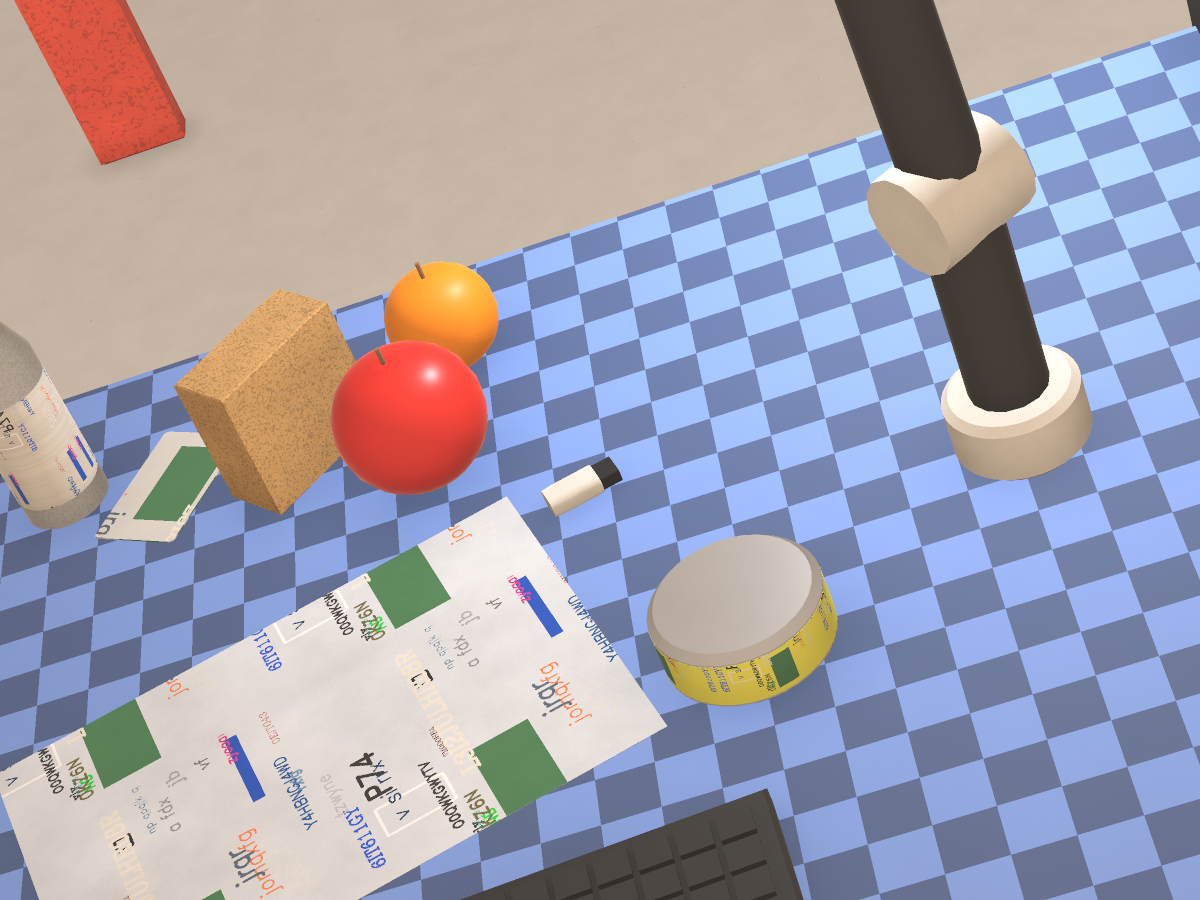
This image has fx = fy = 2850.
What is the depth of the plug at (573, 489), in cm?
149.8
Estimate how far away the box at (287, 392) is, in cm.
153.0
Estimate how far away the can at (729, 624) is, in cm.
130.7
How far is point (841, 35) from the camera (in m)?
3.35
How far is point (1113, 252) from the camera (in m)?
1.47
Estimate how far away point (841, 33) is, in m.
3.36
